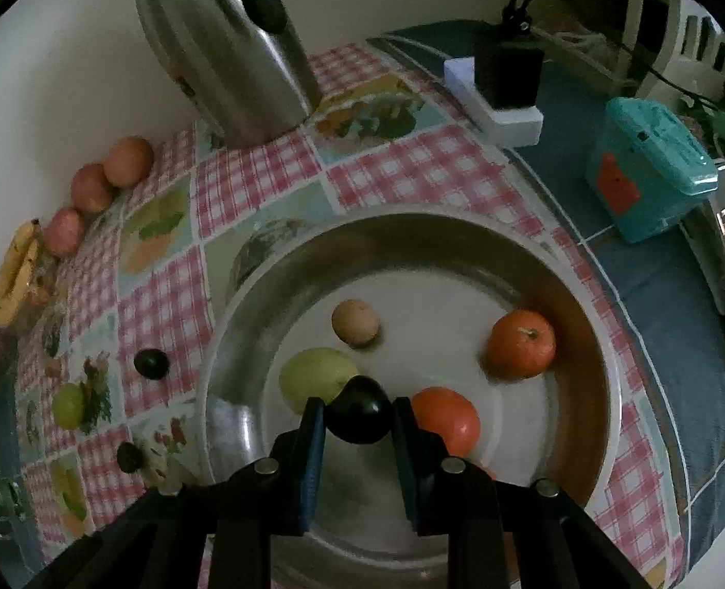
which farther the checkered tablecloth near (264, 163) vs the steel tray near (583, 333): The checkered tablecloth
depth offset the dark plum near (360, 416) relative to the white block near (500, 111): -9.3 centimeters
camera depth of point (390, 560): 13.1 centimeters
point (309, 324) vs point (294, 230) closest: Point (309, 324)
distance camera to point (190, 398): 19.9 centimeters
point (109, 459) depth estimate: 19.6 centimeters
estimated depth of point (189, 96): 22.6 centimeters
